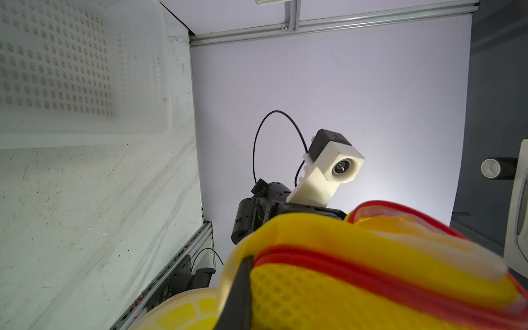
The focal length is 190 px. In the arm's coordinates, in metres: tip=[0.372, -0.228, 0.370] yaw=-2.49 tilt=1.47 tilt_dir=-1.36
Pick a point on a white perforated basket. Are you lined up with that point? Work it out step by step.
White perforated basket: pixel (71, 71)
Where the gripper would land if lowered vertically: (226, 269)
Gap right in the picture ≈ -0.019 m
Gap up in the picture ≈ 0.285 m
Picture right, in the arm's axes = (cos(yaw), sin(yaw)) = (cos(-2.49), sin(-2.49)) = (-0.795, -0.606)
Picture up, in the arm's axes = (-sin(yaw), cos(yaw)) = (0.606, -0.795)
Move = gap right * picture right + gap up * picture up = -0.019 * (-0.795, -0.606) + 0.285 * (0.606, -0.795) = (0.188, -0.215) m
New position = tip + move = (0.372, -0.228) + (0.188, -0.215) = (0.560, -0.443) m
Distance to move = sqrt(0.188^2 + (-0.215)^2) = 0.286 m
Lined up (within 0.02 m)? 0.286 >= 0.02, so no
